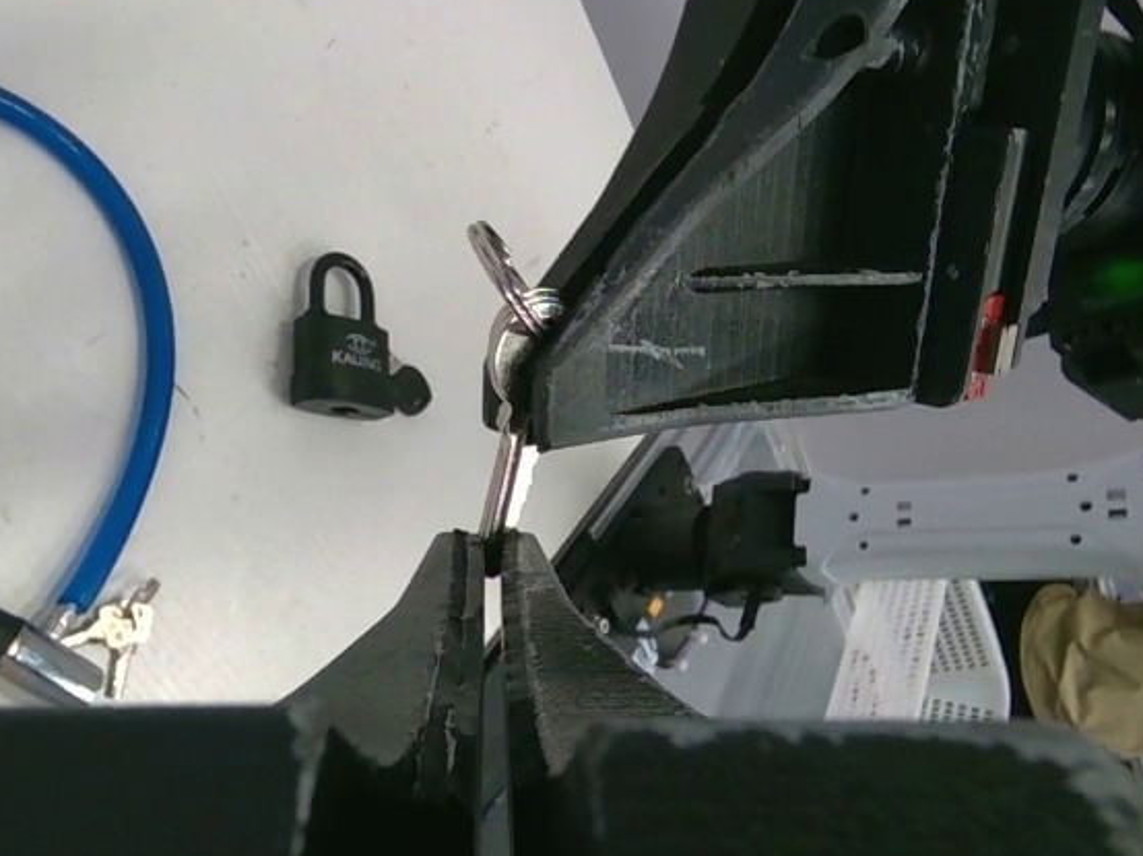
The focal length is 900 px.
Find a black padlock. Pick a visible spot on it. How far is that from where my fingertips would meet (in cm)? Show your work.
Where the fingertips would meet: at (496, 555), depth: about 14.9 cm
Black padlock: at (343, 388), depth: about 46.2 cm
Forward = object depth - fingertip depth = 46.2 - 14.9 = 31.3 cm
Right of the fingertips: about -8.2 cm
Down from the fingertips: about -4.7 cm
Total distance = sqrt(forward^2 + right^2 + down^2) = sqrt(31.3^2 + (-8.2)^2 + (-4.7)^2) = 32.7 cm
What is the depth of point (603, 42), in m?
0.777
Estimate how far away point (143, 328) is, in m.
0.412
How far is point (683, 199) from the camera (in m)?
0.151
